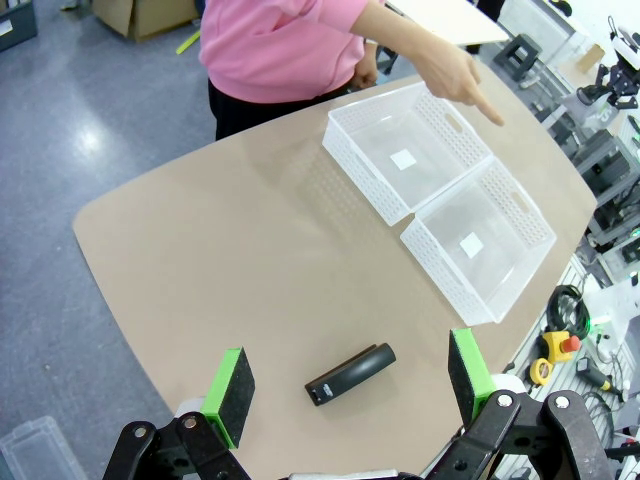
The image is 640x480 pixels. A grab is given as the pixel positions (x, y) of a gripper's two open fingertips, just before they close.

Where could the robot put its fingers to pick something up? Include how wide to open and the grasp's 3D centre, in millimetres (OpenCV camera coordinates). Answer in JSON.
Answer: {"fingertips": [[338, 358], [356, 391]], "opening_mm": 51, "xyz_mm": [36, 172, 461]}

